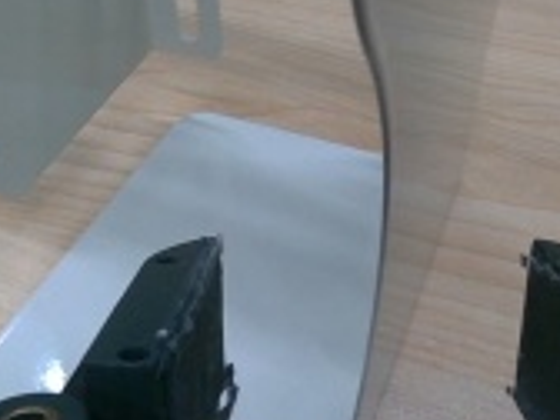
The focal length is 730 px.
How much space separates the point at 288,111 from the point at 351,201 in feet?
0.156

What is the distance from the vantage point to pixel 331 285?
17.8 centimetres

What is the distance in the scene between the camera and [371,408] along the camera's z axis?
5.89 inches

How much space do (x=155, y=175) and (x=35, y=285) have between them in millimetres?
49

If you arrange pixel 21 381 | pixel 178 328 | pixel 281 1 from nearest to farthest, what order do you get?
1. pixel 178 328
2. pixel 21 381
3. pixel 281 1

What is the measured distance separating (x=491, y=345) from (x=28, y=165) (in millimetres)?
130

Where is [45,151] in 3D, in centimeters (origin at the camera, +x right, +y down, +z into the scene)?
(-6.5, -1.6, 20.6)

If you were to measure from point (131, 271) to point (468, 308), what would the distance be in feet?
0.273

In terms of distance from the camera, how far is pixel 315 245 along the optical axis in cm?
18.8

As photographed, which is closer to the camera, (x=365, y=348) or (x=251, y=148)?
(x=365, y=348)

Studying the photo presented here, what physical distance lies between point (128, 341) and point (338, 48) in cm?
20.6

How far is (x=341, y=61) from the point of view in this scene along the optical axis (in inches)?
10.17

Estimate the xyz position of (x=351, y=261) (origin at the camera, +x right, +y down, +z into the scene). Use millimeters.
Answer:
(18, 13, 184)

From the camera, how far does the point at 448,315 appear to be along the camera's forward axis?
6.69 inches

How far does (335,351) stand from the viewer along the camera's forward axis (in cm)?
16.2

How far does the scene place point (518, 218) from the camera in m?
0.196

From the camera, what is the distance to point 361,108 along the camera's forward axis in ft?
0.774

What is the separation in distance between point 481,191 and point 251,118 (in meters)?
0.075

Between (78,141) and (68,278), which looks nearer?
(68,278)

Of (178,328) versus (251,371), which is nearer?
(178,328)

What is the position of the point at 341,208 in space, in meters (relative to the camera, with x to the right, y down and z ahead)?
(0.017, 0.000, 0.199)

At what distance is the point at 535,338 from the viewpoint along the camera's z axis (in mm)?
98

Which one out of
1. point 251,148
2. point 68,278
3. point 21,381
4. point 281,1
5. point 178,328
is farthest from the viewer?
point 281,1
